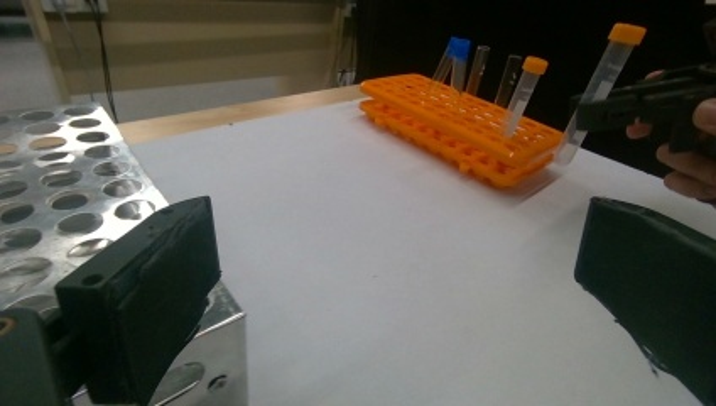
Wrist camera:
What's the camera depth reading for point (257, 186)?
A: 34.6 cm
B: 198.2 cm
C: 110.8 cm
D: 61.9 cm
Answer:
A: 34.6 cm
Guess how far the orange rack located at (455, 127) is from the lens.
A: 12.1 cm
B: 41.0 cm
C: 22.3 cm
D: 6.6 cm
Answer:
B: 41.0 cm
The metal rack located at (68, 185) is how far from the camera?
A: 19.5 cm
B: 41.6 cm
Answer:
A: 19.5 cm
In terms of distance to the camera, which is greater: point (404, 244) or point (559, 73)?
A: point (404, 244)
B: point (559, 73)
Answer:
B: point (559, 73)
